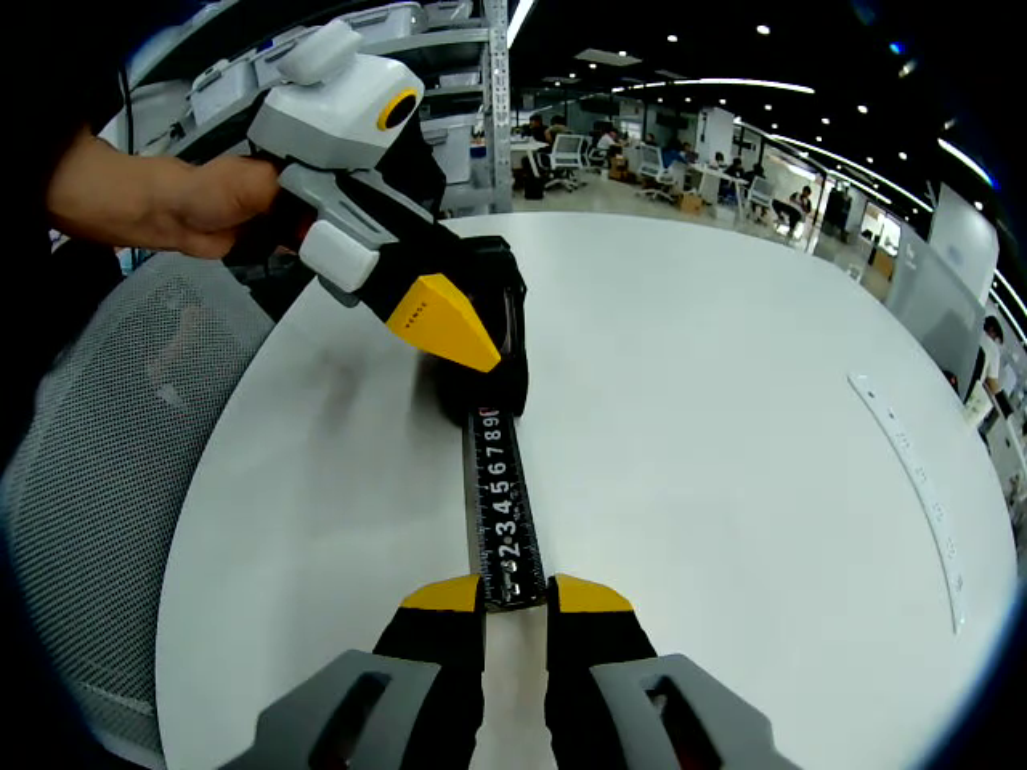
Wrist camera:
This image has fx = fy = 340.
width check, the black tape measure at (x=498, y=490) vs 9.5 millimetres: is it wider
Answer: Yes
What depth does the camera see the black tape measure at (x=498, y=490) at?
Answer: 5.5 inches
